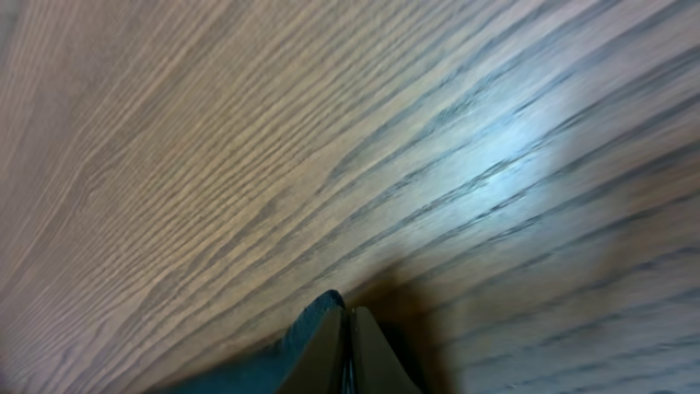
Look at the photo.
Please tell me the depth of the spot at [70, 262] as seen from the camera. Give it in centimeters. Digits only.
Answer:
27
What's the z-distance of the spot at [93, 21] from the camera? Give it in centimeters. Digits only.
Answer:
22
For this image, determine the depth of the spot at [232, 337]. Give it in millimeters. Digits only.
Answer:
178
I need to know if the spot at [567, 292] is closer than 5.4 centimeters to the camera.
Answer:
No
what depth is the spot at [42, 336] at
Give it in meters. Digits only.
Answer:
0.31
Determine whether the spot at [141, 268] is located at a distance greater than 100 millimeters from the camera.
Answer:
Yes
